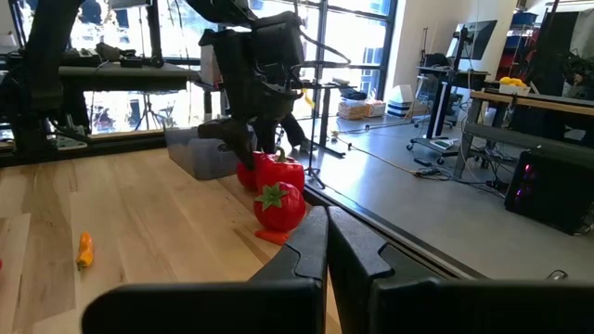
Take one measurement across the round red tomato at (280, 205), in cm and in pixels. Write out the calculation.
Actual size ≈ 6.6 cm
Opposite edges: (267, 228), (292, 187)
Size in pixels = √((292 - 267)² + (228 - 187)²) = 48 px
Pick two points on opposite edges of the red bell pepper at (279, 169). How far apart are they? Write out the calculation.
Actual size ≈ 7.1 cm
Opposite edges: (256, 169), (303, 169)
Size in pixels = 303 - 256 = 47 px
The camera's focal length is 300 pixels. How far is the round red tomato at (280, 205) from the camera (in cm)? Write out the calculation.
Distance = focal length · actual size / size in pixels = 300 · 6.6 / 48 = 41.2 cm
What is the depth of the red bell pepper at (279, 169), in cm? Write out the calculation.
Distance = focal length · actual size / size in pixels = 300 · 7.1 / 47 = 45.3 cm
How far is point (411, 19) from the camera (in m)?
5.015
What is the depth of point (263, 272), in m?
0.060
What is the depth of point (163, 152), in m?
0.690
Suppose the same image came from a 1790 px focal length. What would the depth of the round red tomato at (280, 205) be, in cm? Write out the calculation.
Distance = focal length · actual size / size in pixels = 1790 · 6.6 / 48 = 246.1 cm
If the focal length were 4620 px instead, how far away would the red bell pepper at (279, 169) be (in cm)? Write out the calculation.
Distance = focal length · actual size / size in pixels = 4620 · 7.1 / 47 = 697.9 cm
